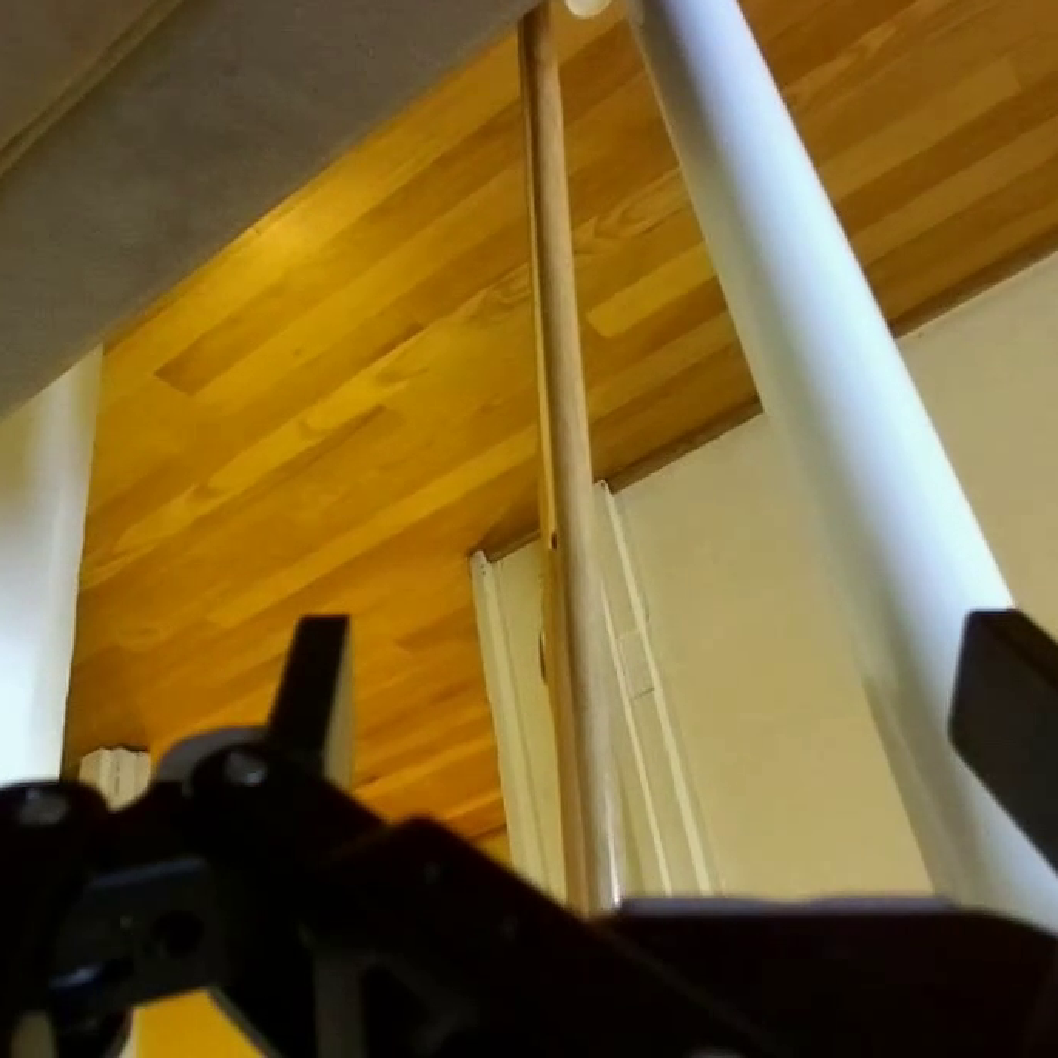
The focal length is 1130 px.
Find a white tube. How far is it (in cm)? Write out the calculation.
Location: (916, 577)
Endpoints: (794, 454), (923, 408)
Apparent span = √((923 - 794)² + (454 - 408)²) = 137 px
True span ≈ 3.3 cm
Distance = focal length × true span / apparent span = 1130 × 3.3 / 137 = 27.2 cm
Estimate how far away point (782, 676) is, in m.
1.282
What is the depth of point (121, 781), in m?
1.973
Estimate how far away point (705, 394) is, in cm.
140.3
